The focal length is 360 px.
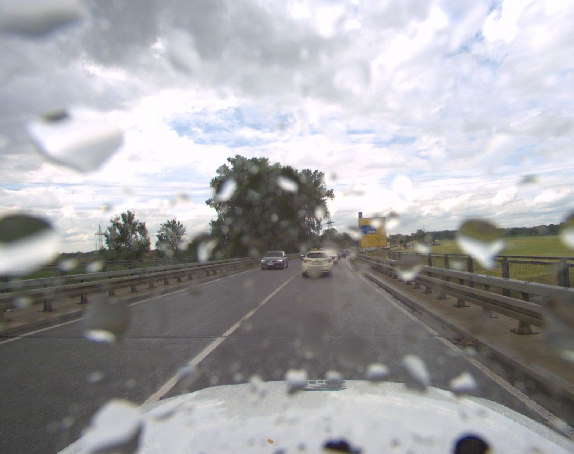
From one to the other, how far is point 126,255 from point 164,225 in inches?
560

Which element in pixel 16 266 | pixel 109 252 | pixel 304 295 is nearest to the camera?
pixel 16 266

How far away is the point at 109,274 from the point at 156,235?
54.2 metres

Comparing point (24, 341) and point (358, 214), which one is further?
point (358, 214)

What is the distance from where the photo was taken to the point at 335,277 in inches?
749

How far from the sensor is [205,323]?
7.62m

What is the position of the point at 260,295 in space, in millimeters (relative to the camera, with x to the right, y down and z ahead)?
(-831, 2289, 12012)

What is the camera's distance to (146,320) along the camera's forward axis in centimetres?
814

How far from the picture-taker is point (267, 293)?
12960 mm

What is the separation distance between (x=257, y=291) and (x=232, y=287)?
2.48 m

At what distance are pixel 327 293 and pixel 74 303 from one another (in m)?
7.81

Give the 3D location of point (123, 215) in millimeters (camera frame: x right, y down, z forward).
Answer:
(-21826, -1481, 50087)

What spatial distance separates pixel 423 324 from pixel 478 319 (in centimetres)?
104

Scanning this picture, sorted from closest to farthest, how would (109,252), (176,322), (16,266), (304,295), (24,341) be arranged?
(24,341), (176,322), (16,266), (304,295), (109,252)

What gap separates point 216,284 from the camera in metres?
16.3

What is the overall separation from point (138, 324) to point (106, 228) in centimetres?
4773

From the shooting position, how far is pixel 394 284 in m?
13.7

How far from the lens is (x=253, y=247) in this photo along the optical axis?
151ft

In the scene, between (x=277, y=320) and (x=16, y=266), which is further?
(x=16, y=266)

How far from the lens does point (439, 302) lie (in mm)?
8916

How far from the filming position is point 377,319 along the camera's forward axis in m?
7.52

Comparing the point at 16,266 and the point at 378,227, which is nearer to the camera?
the point at 16,266

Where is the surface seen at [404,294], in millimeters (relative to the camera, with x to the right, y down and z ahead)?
(3733, 2098, 10927)
